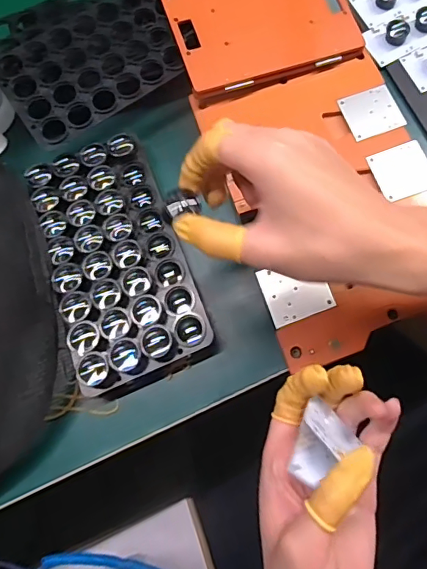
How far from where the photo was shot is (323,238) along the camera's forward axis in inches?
9.67

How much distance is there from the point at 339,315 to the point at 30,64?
0.33m

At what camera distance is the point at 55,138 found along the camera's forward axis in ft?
1.28

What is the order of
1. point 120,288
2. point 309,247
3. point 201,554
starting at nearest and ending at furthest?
point 309,247, point 120,288, point 201,554

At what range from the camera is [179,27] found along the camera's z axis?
385 mm

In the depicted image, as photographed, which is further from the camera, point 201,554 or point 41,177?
point 201,554

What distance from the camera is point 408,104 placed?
411 millimetres

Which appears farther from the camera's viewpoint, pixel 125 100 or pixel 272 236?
pixel 125 100

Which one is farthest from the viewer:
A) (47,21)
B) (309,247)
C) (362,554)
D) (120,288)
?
(47,21)

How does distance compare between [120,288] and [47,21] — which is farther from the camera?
[47,21]

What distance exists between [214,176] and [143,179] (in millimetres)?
126

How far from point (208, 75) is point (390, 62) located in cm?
18.7

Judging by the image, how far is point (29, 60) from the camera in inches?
15.51

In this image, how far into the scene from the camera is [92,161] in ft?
1.31

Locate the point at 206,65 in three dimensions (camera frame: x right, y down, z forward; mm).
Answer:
(-6, -187, 381)

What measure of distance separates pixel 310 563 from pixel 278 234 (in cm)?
16.3

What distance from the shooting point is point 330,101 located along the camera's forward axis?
390mm

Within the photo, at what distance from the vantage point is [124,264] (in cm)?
37.8

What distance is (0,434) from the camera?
38.3cm

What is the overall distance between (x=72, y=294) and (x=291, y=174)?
0.21 metres

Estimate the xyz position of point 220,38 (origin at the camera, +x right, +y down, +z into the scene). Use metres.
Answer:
(0.006, -0.215, 0.384)

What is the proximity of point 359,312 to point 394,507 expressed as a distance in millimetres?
284

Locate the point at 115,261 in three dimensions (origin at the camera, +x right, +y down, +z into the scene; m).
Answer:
(-0.074, -0.021, 0.379)
